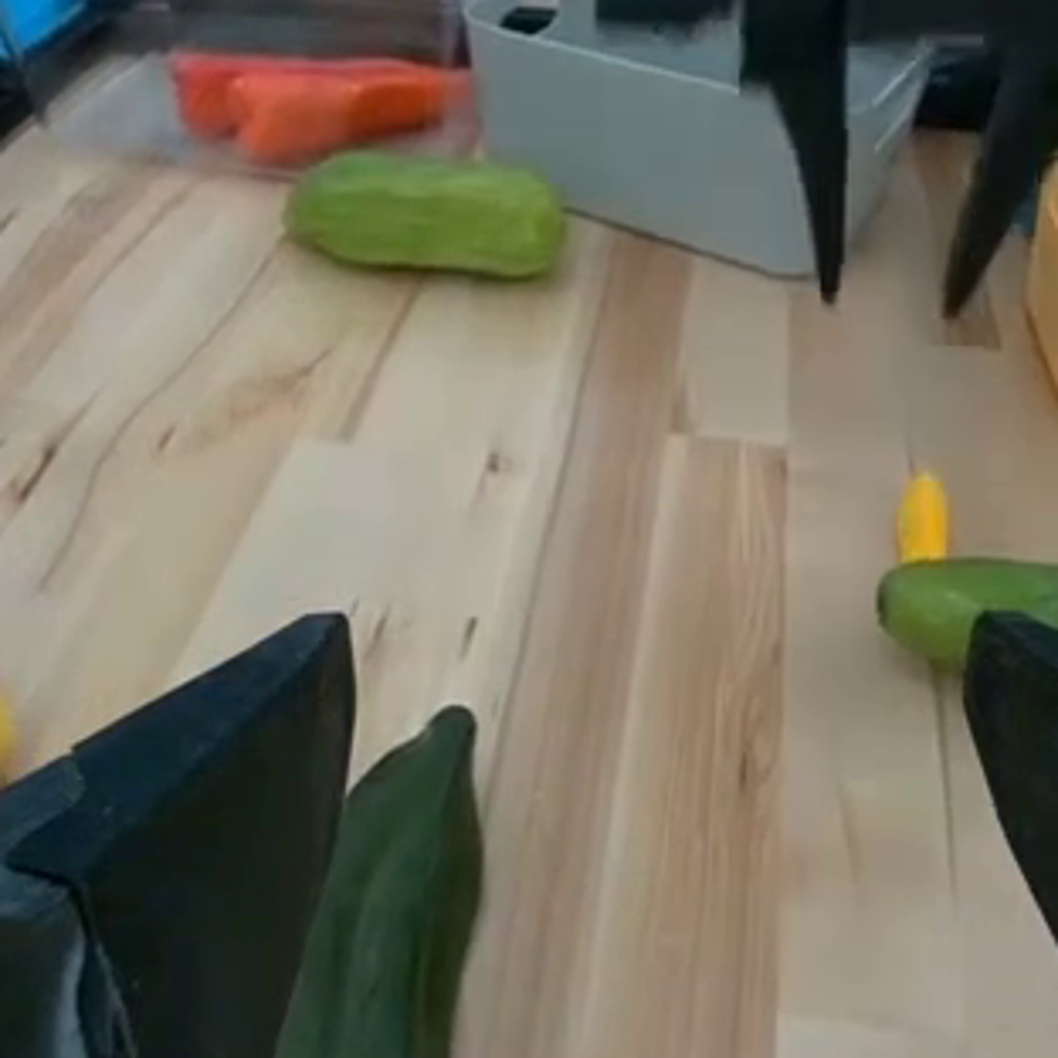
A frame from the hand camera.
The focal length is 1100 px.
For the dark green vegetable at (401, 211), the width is 0.046 m.
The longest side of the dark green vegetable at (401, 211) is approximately 0.119 m.
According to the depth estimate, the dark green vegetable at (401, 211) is 0.456 m from the camera.
